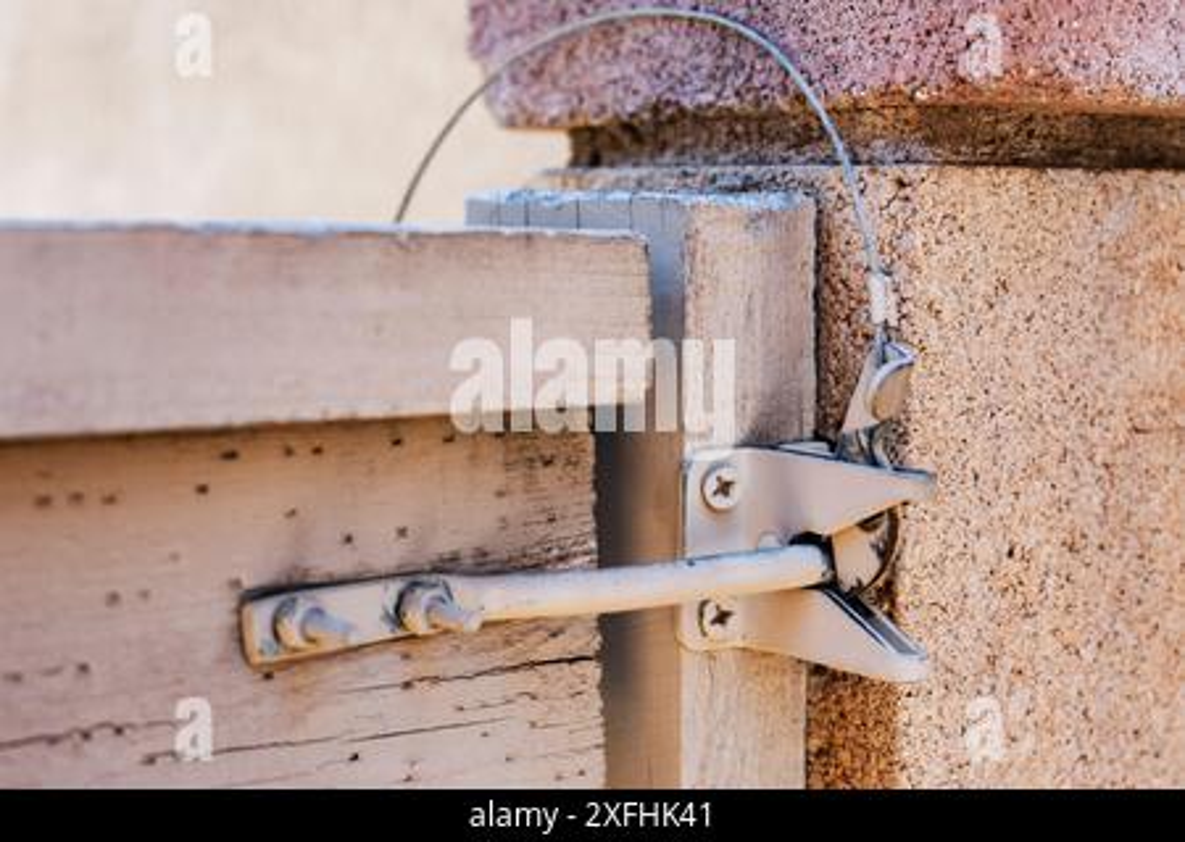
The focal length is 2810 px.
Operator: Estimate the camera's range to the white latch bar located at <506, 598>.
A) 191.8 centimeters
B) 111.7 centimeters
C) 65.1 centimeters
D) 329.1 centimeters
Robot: C) 65.1 centimeters
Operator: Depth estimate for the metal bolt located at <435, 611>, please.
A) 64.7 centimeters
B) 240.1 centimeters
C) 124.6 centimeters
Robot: A) 64.7 centimeters
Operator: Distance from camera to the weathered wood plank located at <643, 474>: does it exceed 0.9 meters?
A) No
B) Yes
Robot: A) No
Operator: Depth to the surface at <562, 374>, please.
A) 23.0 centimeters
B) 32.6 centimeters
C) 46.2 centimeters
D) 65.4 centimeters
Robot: D) 65.4 centimeters
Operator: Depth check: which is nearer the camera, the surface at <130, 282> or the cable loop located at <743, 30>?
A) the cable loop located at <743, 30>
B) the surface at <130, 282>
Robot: B) the surface at <130, 282>
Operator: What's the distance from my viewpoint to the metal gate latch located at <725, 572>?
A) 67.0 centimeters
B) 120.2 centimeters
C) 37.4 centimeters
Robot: A) 67.0 centimeters
